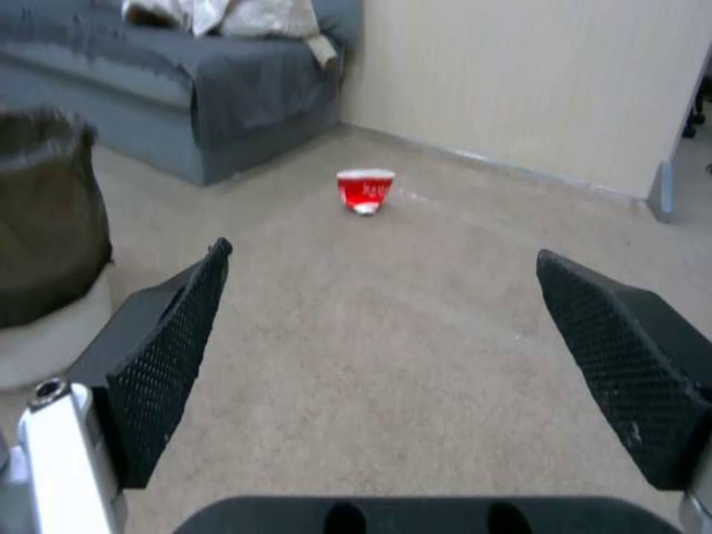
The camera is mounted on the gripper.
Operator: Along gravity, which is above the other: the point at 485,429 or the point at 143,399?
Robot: The point at 143,399
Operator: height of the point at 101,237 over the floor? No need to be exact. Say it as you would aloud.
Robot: Thirteen centimetres
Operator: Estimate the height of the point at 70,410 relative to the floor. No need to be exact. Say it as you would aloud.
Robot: Thirty-four centimetres
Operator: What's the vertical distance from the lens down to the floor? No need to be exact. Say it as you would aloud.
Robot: Thirty-nine centimetres
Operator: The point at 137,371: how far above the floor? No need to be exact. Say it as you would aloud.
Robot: Thirty-four centimetres
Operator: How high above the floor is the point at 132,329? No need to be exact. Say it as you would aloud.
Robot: Thirty-four centimetres
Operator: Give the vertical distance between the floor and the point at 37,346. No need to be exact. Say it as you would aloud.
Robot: Five centimetres
